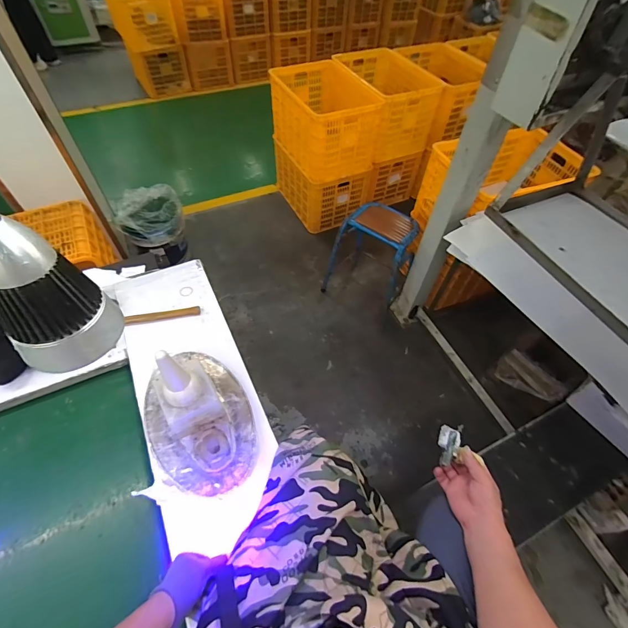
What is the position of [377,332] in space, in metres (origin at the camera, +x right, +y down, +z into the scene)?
(0.341, 0.097, 1.853)

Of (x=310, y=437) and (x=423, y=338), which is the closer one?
(x=310, y=437)

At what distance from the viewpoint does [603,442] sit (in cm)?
117.5

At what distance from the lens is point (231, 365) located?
81.4cm

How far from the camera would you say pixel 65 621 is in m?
0.592

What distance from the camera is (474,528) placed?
1.825 ft

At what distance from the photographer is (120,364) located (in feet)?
2.773

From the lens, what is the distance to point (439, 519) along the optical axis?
0.623 metres

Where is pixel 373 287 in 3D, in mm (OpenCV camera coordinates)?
(326, -145, 1908)

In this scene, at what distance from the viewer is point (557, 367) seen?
1.326 metres

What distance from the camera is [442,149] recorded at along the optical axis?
1.467 meters

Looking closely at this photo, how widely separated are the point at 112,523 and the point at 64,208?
4.176ft

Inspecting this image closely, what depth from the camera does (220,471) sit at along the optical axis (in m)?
0.678

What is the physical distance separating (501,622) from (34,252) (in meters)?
0.596

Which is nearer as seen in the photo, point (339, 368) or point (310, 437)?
point (310, 437)

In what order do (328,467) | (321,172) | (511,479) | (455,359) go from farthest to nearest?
(321,172) → (455,359) → (511,479) → (328,467)

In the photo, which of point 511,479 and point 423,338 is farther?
point 423,338

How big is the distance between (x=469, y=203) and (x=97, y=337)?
4.445 ft

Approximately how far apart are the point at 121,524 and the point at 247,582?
0.334 metres

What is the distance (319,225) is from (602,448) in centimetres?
167.7

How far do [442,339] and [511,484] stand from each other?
0.699 metres

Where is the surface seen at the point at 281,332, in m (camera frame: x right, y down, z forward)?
(-0.168, 0.096, 1.780)

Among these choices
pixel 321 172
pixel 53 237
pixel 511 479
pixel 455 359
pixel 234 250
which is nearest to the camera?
pixel 511 479
